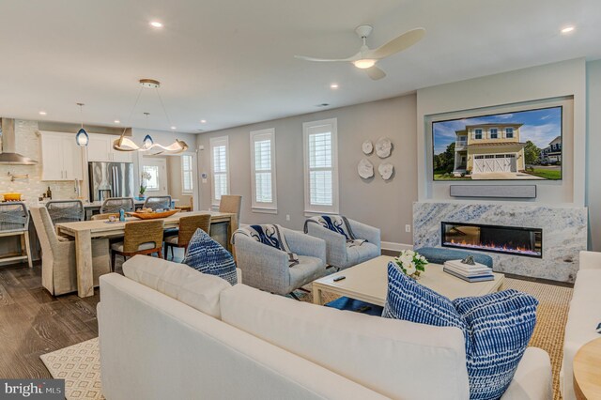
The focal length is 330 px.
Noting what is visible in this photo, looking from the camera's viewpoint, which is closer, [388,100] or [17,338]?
[17,338]

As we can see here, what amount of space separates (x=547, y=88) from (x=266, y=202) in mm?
5553

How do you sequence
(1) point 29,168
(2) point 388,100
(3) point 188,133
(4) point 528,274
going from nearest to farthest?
(4) point 528,274 → (2) point 388,100 → (1) point 29,168 → (3) point 188,133

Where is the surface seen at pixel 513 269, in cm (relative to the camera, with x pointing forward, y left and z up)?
(441, -280, -92)

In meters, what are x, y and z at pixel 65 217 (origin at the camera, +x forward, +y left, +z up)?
(5.00, 3.51, -0.26)

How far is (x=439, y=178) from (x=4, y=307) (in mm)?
5568

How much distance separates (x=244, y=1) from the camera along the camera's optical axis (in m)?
2.57

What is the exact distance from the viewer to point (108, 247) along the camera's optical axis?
407 centimetres

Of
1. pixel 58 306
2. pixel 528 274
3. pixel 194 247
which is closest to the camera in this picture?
pixel 194 247

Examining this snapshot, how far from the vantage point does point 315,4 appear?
103 inches

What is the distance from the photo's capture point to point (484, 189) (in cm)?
464

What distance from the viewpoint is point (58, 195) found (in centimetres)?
743

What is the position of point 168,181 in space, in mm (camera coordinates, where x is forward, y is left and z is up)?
(11031, 4345, 603)

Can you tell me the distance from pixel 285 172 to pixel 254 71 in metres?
3.29

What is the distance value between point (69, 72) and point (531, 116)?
5.78 m

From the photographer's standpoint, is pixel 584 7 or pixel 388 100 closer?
pixel 584 7

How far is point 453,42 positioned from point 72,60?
4.07 m

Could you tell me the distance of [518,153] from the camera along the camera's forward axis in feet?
14.4

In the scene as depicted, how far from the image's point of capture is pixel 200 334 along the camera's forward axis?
47.3 inches

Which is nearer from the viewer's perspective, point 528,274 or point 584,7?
point 584,7

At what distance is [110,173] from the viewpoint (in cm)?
765

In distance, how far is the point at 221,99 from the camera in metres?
5.57

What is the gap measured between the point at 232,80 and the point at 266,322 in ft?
13.3
